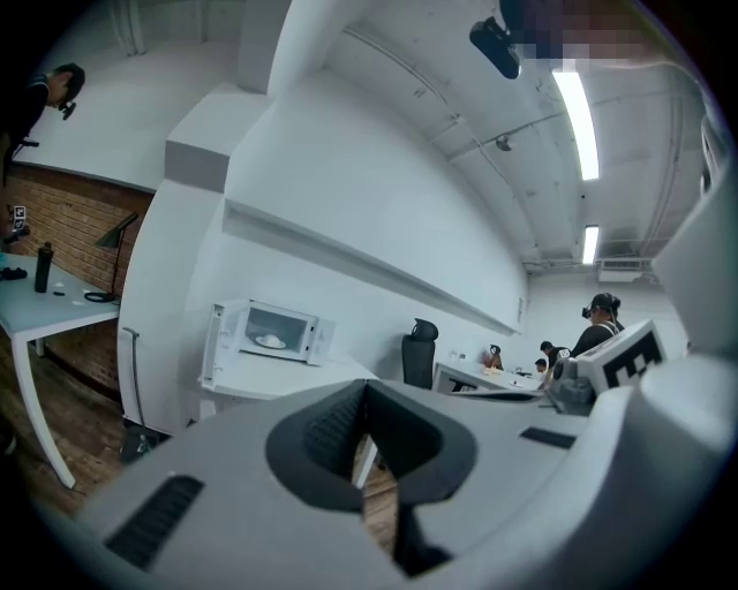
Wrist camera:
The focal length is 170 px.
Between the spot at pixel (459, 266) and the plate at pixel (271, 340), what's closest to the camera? The plate at pixel (271, 340)
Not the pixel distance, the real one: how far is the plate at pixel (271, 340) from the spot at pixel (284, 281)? 0.384 meters
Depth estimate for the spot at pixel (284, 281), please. 0.996 meters
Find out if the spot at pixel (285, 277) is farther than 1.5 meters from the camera No
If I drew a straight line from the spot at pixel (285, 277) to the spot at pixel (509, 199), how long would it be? 2.945 meters
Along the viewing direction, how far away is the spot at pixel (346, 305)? 1.209 meters
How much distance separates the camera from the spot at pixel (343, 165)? 0.997 meters
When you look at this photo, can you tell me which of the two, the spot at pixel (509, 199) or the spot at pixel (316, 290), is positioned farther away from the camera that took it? The spot at pixel (509, 199)
